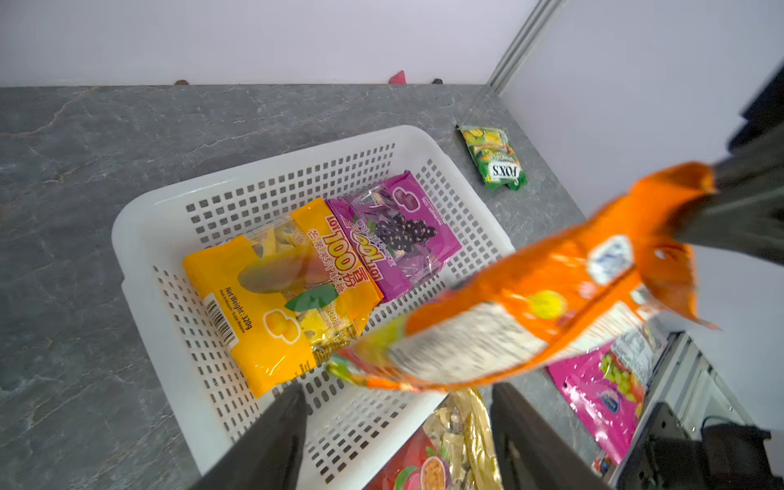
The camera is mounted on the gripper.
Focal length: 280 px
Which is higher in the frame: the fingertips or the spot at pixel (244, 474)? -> The fingertips
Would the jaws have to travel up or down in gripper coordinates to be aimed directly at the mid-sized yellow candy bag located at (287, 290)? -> down
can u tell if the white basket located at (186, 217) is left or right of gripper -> left
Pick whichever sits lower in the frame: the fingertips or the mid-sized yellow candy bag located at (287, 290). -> The fingertips
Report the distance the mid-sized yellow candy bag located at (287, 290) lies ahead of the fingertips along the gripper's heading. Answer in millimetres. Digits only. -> 151
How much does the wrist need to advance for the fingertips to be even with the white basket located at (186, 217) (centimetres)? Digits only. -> 16.5
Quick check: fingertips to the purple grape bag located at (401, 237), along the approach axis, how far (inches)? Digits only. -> 9.8
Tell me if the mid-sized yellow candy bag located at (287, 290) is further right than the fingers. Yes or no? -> No
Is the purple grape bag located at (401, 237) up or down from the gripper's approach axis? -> down
